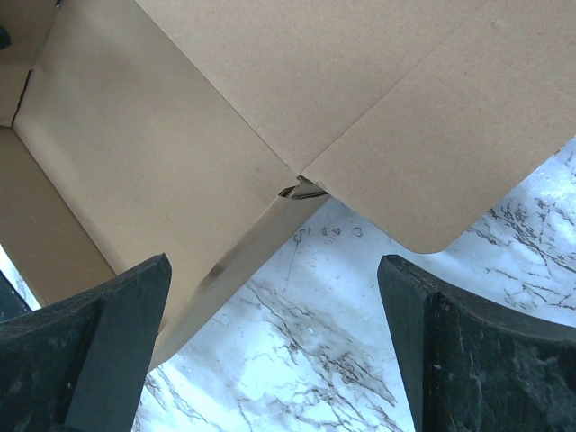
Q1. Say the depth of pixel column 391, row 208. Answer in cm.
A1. 13.1cm

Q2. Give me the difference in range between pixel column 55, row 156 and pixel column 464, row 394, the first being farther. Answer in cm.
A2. 21.6cm

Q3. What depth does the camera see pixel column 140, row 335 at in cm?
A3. 11.8cm

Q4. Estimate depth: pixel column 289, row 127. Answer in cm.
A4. 14.4cm

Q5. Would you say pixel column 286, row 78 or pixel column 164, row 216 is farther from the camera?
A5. pixel column 164, row 216

